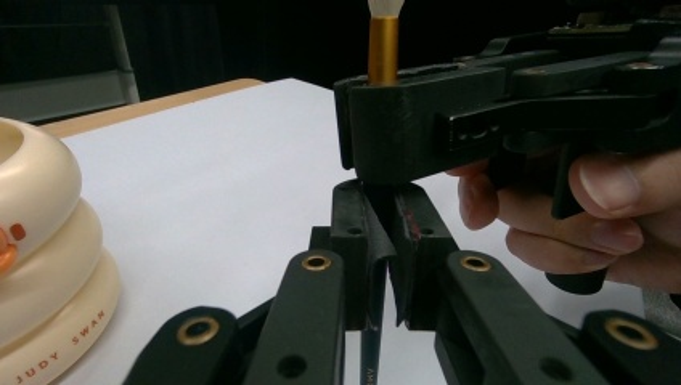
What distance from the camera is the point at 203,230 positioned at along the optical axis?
25.0 cm

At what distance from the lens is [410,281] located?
7.9cm

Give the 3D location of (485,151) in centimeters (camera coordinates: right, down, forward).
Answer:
(4.2, -1.2, 9.9)

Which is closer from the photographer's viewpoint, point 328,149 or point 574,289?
point 574,289

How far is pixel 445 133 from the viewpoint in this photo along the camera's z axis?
0.076 m

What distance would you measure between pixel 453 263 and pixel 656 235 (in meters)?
0.135

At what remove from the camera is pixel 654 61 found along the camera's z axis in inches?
3.80

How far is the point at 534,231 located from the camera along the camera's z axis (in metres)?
0.154

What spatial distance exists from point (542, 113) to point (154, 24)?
2.145 m

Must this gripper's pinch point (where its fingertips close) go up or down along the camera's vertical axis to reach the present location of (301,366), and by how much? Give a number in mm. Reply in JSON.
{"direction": "down", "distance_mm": 18}

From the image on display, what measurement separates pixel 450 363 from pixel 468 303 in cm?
1.8

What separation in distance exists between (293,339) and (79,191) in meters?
0.142

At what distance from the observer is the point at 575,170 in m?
0.109

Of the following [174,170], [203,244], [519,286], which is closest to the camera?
[519,286]

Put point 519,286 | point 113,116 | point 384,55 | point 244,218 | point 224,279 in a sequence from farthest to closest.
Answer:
point 113,116, point 244,218, point 224,279, point 384,55, point 519,286

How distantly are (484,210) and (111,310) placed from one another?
7.25 inches

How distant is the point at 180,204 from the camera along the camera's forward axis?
272mm

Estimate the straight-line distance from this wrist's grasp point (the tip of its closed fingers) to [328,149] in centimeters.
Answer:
27.1

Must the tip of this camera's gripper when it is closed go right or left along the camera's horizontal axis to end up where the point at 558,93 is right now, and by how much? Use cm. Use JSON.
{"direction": "right", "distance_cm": 5.1}

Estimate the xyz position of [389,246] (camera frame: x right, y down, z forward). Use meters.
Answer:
(0.012, 0.013, 0.083)

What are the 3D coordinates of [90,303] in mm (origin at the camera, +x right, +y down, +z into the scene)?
(-114, 52, 159)

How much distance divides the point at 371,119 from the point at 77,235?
0.474ft

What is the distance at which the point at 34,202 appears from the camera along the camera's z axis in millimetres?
124

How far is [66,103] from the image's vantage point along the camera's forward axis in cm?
136.9

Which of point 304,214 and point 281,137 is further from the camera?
point 281,137

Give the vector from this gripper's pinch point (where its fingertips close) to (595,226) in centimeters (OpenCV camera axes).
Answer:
(8.9, 0.7, 2.2)

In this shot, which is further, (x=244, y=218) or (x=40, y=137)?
(x=244, y=218)
